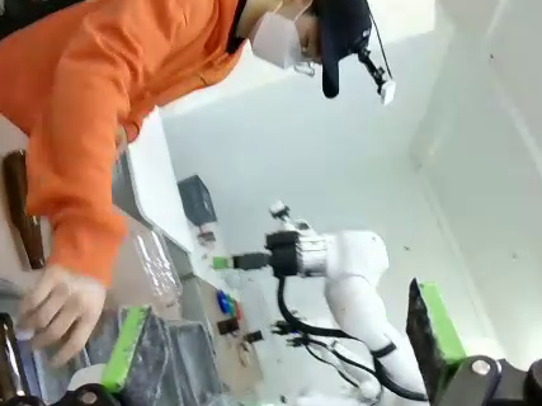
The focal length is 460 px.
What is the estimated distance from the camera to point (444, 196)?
3.874 metres

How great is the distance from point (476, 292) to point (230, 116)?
267.2cm

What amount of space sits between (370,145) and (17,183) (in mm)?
3522

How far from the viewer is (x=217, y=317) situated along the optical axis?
2.515m

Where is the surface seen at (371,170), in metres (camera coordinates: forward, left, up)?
(4.363, -0.976, 0.310)

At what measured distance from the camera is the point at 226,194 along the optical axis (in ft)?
13.780

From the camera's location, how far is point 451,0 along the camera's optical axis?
96.83 inches

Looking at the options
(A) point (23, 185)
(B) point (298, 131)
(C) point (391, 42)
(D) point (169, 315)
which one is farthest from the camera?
(B) point (298, 131)

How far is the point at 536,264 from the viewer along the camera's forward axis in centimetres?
258.4

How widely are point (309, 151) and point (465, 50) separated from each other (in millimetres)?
1575

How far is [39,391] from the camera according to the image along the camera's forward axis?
0.547 m

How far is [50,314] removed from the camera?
445 millimetres

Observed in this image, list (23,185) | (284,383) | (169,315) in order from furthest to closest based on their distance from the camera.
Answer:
(284,383)
(169,315)
(23,185)

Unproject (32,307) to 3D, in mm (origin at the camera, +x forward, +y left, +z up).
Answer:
(444, 260, -117)

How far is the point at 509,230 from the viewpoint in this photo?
2.840 metres

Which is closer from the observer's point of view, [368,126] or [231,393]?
[231,393]

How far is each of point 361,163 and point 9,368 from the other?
3954 millimetres

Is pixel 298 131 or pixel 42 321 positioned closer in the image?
pixel 42 321

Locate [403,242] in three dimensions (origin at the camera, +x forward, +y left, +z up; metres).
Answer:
(4.141, -1.232, -0.379)

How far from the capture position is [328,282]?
2.899 ft

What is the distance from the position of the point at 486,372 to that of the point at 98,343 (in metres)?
0.677

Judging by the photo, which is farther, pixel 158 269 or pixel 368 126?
pixel 368 126

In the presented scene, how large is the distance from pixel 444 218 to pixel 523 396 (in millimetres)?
4273
